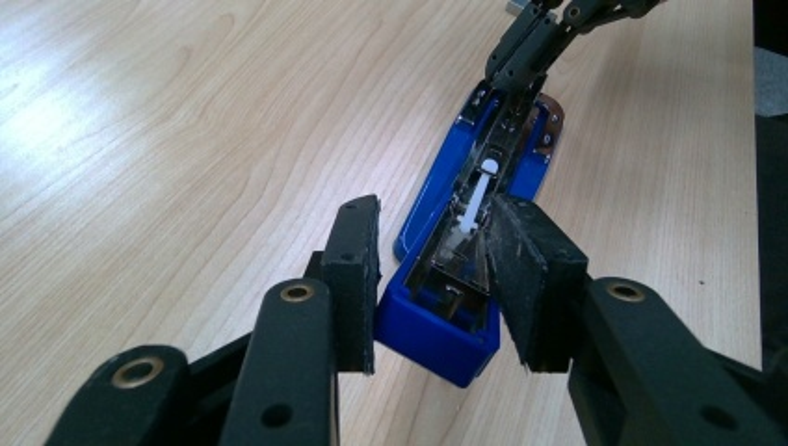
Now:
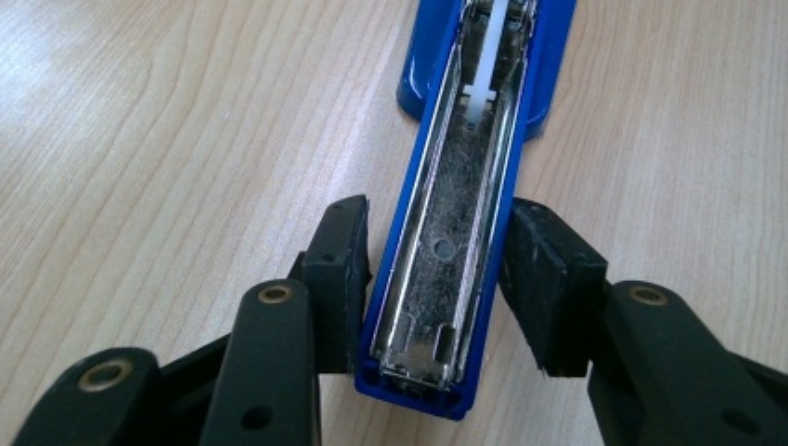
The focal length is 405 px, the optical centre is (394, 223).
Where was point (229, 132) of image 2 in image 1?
[295, 229]
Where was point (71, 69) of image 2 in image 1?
[194, 174]
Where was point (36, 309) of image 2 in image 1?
[145, 334]
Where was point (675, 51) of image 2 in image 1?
[601, 211]
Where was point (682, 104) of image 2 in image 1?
[604, 248]
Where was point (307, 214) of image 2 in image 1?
hidden
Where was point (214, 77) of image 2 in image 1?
[290, 191]
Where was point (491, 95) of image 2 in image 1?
[473, 229]
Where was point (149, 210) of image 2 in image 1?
[233, 275]
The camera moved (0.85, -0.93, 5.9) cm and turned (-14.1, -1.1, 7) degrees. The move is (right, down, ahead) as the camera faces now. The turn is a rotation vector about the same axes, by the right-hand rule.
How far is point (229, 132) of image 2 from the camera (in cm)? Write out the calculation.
In image 1: (295, 229)
Lens distortion: small
With the camera's turn undone = (295, 229) rotated by (14.1, 1.1, -7) degrees = (296, 140)
Parallax in x = 296 - 229 = 67 px
Pixels from centre = 296 - 394 = -98 px
Depth = (focal length * move right - pixels from centre * move ahead) / parallax = (405 * 0.85 - (-98) * 5.9) / 67 = (344.25 - (-578.2)) / 67 = 922.45 / 67 = 13.8 cm
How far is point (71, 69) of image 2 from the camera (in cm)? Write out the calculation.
In image 1: (194, 174)
Lens distortion: small
With the camera's turn undone = (194, 174) rotated by (14.1, 1.1, -7) degrees = (182, 95)
Parallax in x = 182 - 71 = 111 px
Pixels from centre = 182 - 394 = -212 px
Depth = (focal length * move right - pixels from centre * move ahead) / parallax = (405 * 0.85 - (-212) * 5.9) / 111 = (344.25 - (-1250.8)) / 111 = 1595.05 / 111 = 14.4 cm
